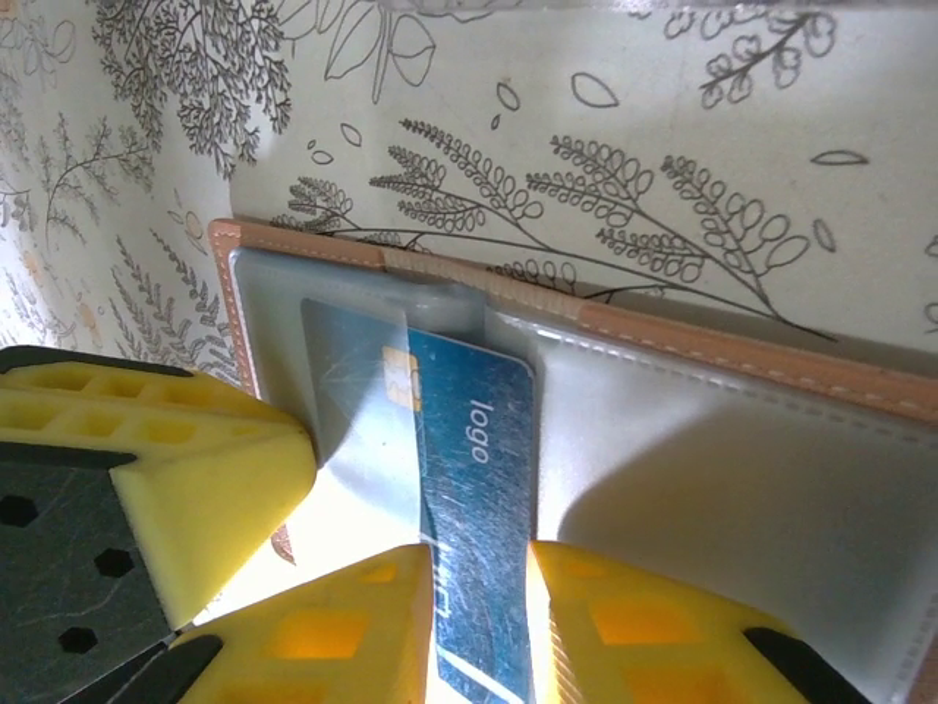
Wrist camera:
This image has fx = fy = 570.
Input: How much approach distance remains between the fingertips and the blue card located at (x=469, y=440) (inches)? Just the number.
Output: 0.6
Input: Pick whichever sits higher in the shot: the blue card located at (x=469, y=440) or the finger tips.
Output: the blue card located at (x=469, y=440)
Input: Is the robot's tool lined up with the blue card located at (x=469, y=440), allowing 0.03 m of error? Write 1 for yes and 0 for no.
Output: 1
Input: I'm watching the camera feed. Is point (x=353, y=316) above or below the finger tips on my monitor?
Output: above
